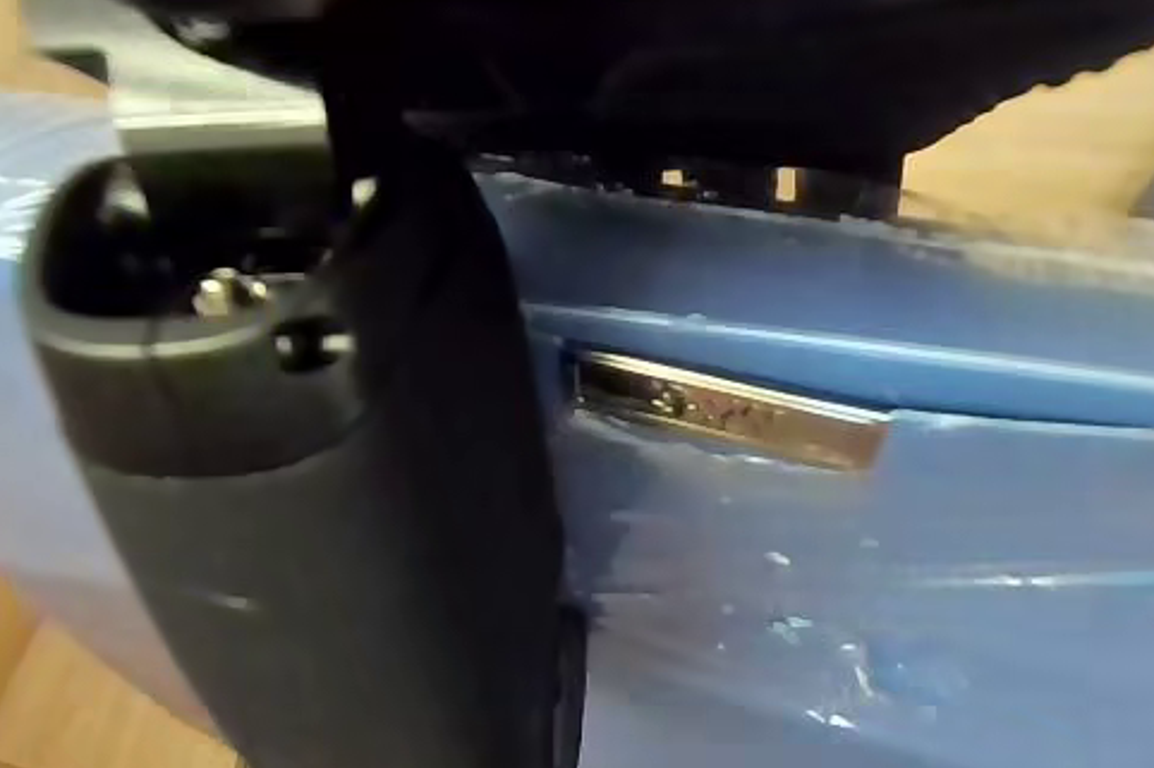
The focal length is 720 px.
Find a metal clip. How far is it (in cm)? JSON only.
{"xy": [731, 410], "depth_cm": 7.3}
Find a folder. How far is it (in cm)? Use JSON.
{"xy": [942, 601], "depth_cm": 8.7}
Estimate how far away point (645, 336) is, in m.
0.070
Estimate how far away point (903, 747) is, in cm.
11.0
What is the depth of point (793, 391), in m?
0.070
